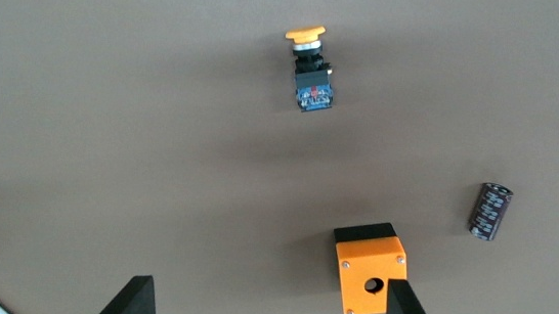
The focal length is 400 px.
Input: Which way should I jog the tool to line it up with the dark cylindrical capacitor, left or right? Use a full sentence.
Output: In the photo, the dark cylindrical capacitor is found to the right of the gripper.
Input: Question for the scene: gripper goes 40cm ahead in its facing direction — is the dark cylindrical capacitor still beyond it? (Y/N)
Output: N
